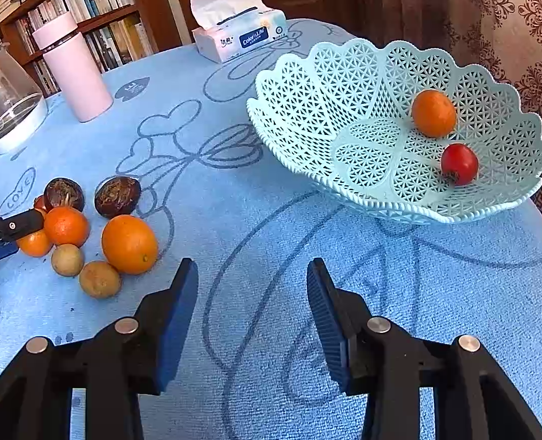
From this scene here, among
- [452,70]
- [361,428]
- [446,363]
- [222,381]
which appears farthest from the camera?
[452,70]

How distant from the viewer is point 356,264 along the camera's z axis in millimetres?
169

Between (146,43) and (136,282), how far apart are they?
1209 mm

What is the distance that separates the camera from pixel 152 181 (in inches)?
9.86

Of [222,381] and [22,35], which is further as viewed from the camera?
[22,35]

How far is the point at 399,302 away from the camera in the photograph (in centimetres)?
14.8

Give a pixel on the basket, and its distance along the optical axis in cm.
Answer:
(303,121), 23.3 cm

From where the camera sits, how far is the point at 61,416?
52 mm

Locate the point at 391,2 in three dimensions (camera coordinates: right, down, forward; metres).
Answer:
(0.366, -0.616, 0.690)

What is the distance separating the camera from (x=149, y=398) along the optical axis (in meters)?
0.13

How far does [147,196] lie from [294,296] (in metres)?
0.15

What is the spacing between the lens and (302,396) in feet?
0.42

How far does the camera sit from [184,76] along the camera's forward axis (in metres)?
0.39

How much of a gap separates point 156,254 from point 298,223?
0.306ft

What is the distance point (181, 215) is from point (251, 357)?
0.12m

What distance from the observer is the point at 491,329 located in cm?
12.2

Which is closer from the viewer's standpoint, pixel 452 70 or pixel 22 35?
pixel 452 70

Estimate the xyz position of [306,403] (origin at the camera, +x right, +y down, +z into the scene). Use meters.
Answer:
(0.017, 0.085, 0.124)
